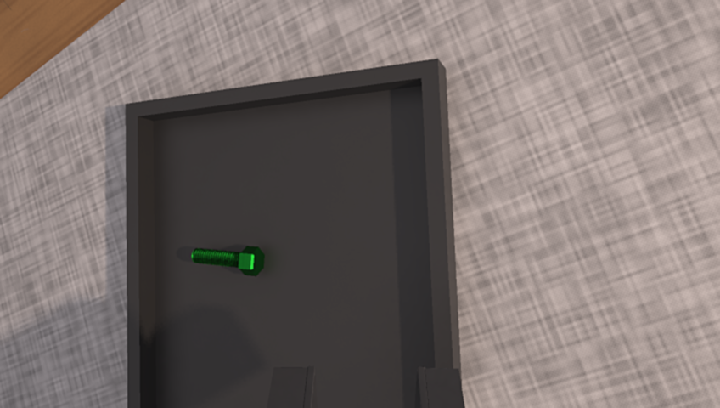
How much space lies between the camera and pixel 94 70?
26.5 cm

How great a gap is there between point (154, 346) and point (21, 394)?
7.6 centimetres

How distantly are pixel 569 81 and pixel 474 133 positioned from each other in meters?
0.034

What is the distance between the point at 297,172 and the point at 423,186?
47 mm

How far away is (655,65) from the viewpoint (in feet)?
0.624

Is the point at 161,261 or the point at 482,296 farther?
the point at 161,261

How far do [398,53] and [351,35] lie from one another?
0.020 meters

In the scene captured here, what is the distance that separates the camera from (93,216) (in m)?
0.260

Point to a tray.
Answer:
[318, 228]

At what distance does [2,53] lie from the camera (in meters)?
0.283

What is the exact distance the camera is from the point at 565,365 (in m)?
0.193

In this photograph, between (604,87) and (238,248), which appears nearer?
(604,87)

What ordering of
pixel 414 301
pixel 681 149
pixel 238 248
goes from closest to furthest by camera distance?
pixel 681 149
pixel 414 301
pixel 238 248

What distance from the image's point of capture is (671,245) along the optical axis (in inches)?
7.30

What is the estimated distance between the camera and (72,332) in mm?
260

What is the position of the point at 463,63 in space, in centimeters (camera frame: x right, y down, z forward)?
(3.5, -4.8, 21.1)

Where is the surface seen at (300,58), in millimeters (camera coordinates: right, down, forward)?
(-22, -54, 232)

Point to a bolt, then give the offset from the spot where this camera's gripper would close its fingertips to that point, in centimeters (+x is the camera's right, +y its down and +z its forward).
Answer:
(231,258), offset (-4.8, -2.6, 7.7)

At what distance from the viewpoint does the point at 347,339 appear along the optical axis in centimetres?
21.5
